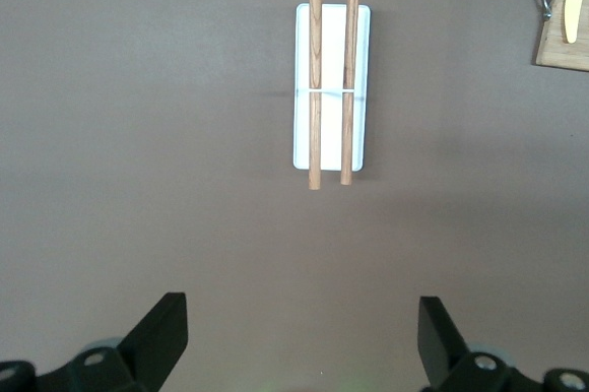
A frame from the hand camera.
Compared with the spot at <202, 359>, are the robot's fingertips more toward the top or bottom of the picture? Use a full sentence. The robot's fingertips are nearer the top of the picture than the spot at <202, 359>.
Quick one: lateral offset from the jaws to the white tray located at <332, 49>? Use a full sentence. Measured left/right from the fingertips, the white tray located at <332, 49> sits 1.5 centimetres to the right.
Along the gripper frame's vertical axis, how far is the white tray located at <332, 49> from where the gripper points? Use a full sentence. For the arm to point straight at the white tray located at <332, 49>, its up/down shift in the gripper frame is 19.1 centimetres up.
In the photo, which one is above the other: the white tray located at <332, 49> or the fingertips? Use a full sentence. The white tray located at <332, 49> appears above the fingertips in the photo.
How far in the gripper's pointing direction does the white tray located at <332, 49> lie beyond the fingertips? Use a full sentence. In the gripper's forward direction, the gap from the tips to the white tray located at <332, 49> measures 38.0 centimetres.
